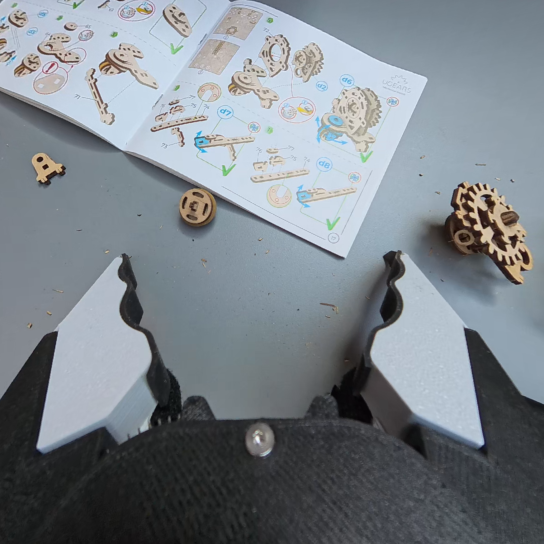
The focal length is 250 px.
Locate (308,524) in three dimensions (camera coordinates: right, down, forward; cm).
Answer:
(0.6, 4.0, 4.1)

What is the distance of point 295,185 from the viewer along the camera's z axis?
0.150m

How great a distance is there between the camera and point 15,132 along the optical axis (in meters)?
0.154

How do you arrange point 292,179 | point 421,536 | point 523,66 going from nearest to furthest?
point 421,536 → point 292,179 → point 523,66

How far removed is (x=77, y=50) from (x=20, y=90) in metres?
0.044

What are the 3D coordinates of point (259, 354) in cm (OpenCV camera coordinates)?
(-0.7, 4.3, 13.2)

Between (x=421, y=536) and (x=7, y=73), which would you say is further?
(x=7, y=73)

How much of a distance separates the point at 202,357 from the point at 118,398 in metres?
0.072

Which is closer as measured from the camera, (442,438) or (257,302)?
(442,438)

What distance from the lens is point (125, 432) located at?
6.2cm

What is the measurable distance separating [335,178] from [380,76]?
8.5 centimetres

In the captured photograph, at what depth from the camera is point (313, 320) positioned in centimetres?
13.7

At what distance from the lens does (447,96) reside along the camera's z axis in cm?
16.8

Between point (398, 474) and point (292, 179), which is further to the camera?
point (292, 179)

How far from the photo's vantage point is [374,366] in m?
0.070

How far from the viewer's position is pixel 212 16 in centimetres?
17.3

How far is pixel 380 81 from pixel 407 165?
6.4cm

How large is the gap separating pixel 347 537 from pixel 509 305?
156 millimetres

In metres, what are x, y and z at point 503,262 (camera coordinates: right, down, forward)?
(0.110, -0.005, 0.124)

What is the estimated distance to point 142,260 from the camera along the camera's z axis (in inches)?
5.51

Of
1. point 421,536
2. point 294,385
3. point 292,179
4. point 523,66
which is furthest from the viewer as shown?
point 523,66

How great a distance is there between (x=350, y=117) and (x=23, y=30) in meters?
0.234

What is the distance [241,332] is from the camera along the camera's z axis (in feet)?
0.441
